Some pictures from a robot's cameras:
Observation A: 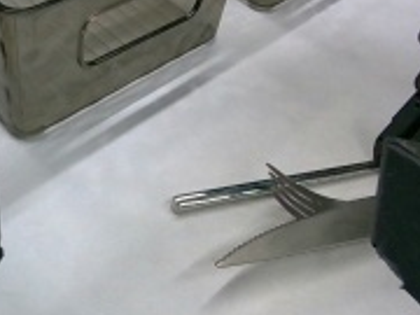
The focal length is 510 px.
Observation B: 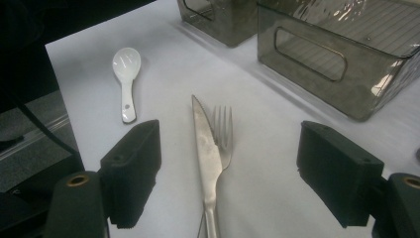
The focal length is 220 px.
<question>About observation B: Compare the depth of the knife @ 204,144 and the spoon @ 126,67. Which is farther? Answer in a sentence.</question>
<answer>I think the spoon.</answer>
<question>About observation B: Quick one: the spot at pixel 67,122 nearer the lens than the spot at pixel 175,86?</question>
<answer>No</answer>
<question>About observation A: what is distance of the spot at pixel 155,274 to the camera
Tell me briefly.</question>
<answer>Roughly 0.212 m.</answer>
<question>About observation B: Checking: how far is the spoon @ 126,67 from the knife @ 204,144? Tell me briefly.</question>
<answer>Just about 0.190 m.</answer>
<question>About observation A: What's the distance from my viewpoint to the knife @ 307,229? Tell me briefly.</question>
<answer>About 0.224 m from the camera.</answer>
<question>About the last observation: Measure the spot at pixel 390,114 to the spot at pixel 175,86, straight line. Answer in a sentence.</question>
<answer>That's roughly 0.238 m.</answer>
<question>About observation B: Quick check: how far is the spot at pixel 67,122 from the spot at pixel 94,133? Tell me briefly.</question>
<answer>Just about 1.142 m.</answer>
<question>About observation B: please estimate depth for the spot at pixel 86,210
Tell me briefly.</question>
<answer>Somewhere near 0.053 m.</answer>
